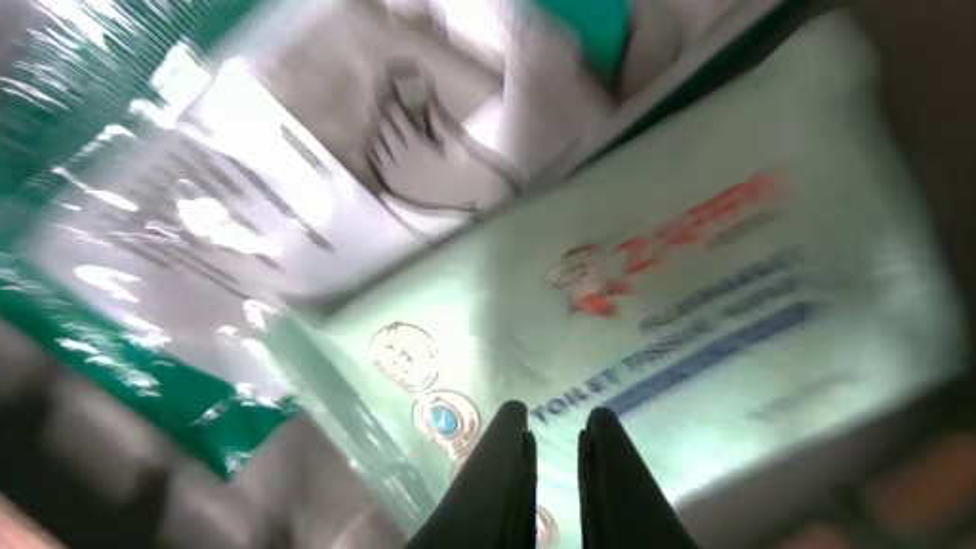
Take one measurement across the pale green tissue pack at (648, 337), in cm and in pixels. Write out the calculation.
Physical span: about 13.5 cm
Edges: (384, 495), (911, 181)
Span in pixels = sqrt((911 - 384)^2 + (495 - 181)^2) = 613 px
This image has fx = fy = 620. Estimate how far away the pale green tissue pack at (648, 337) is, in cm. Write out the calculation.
Depth = focal length * physical span / span in pixels = 620 * 13.5 / 613 = 13.7 cm
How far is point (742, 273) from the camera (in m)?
0.129
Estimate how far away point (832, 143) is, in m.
0.127
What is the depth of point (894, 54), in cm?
12.7
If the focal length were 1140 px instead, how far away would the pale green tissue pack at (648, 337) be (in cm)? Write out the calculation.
Depth = focal length * physical span / span in pixels = 1140 * 13.5 / 613 = 25.1 cm
